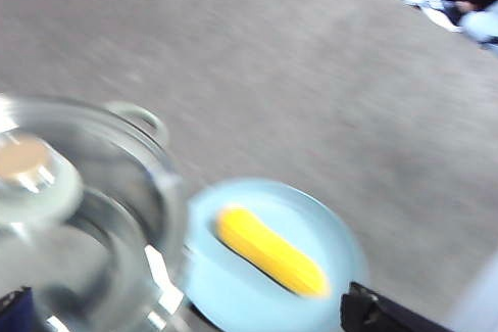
Q: If the lid at x=4, y=194 is dragged toward the yellow corn at x=242, y=231, which side of the lid at x=4, y=194 leads, left or right?
A: right
Q: One person says the lid at x=4, y=194 is left of the yellow corn at x=242, y=231 in the camera view; another says right. Which word did the mistaken person use: right or left?
A: right
Q: A shout from the camera bounces off each object. Which of the yellow corn at x=242, y=231 or the lid at x=4, y=194 sends its echo back slower?
A: the yellow corn
